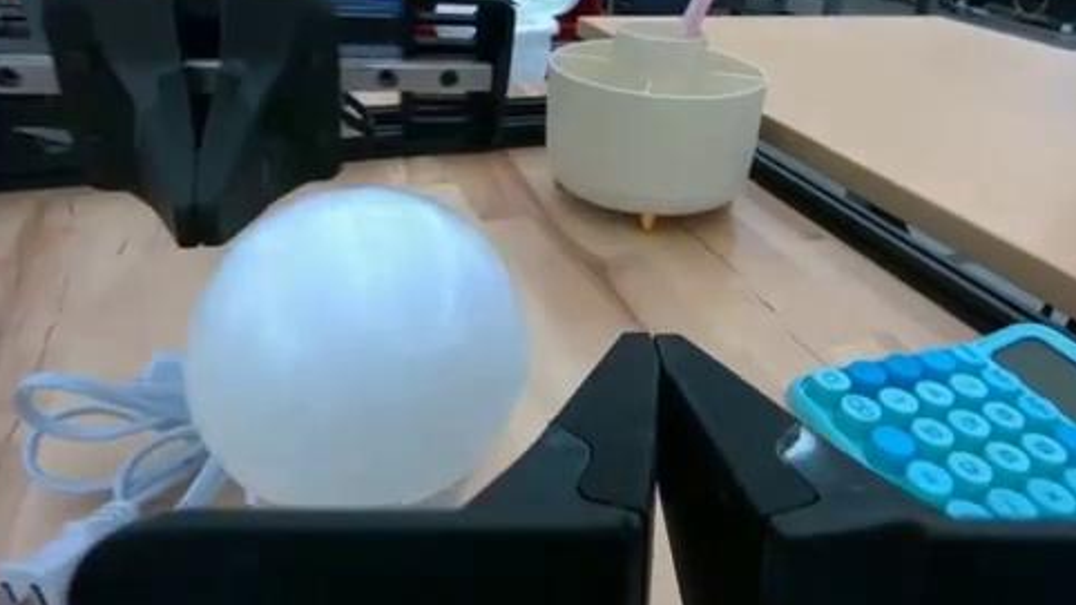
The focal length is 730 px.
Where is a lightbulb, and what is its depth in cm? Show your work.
Pixel: (353, 365)
Opposite edges: (188, 348), (525, 348)
Span in pixels = 525 - 188 = 337 px
Real span ≈ 5.4 cm
Depth = focal length × real span / span in pixels = 730 × 5.4 / 337 = 11.7 cm
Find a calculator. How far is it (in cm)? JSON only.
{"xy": [998, 425], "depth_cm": 29.2}
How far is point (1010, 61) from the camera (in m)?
1.015
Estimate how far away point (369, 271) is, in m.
0.113
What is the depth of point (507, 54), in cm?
24.1
